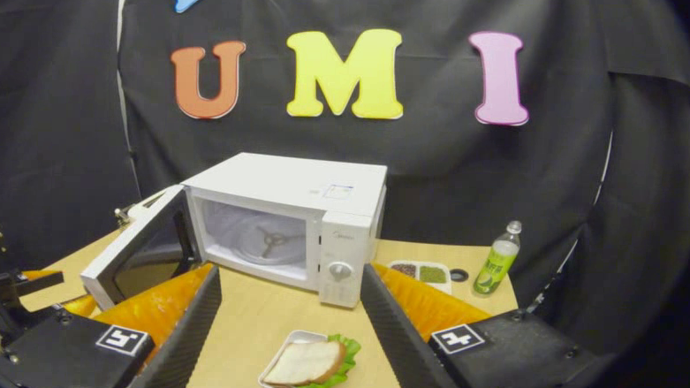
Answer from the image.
Input: Camera distance of pixel column 321, row 146?
A) 446 mm
B) 877 mm
Output: B
Input: So which is further, pixel column 397, row 196 or pixel column 299, row 269?
A) pixel column 299, row 269
B) pixel column 397, row 196
Output: B
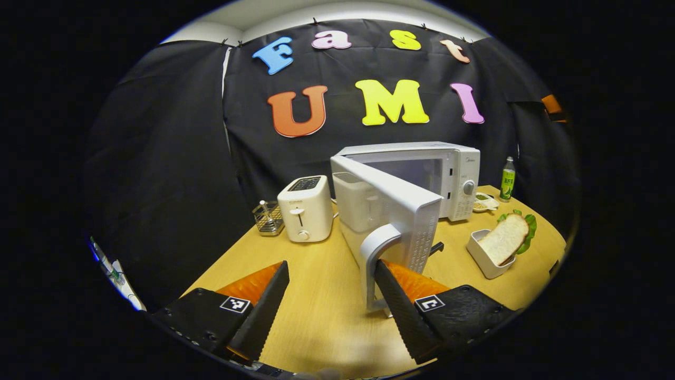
Input: Camera distance of the door handle at column 368, row 250?
A) 133 mm
B) 63 mm
Output: A
Input: So which is further, pixel column 245, row 198 or pixel column 394, row 105?
A) pixel column 394, row 105
B) pixel column 245, row 198
Output: B
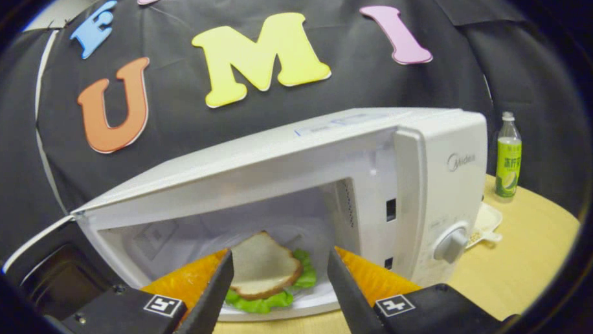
Input: Camera distance of pixel column 199, row 314?
A) 62 mm
B) 13 mm
C) 28 mm
Output: A
Input: So which is further, the sandwich at column 263, row 270 or the oven at column 435, row 160?
A) the oven
B) the sandwich
Output: B
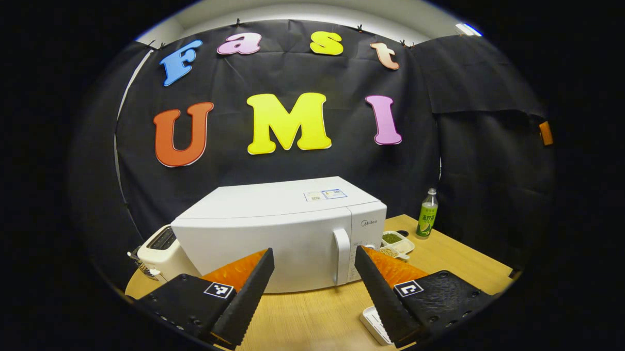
Input: Camera distance of the green bottle at column 428, row 215?
A) 237 mm
B) 716 mm
C) 136 mm
D) 412 mm
Output: D
Input: So which is further, pixel column 273, row 191 or the white microwave at column 277, row 234?
A) the white microwave at column 277, row 234
B) pixel column 273, row 191
Output: B
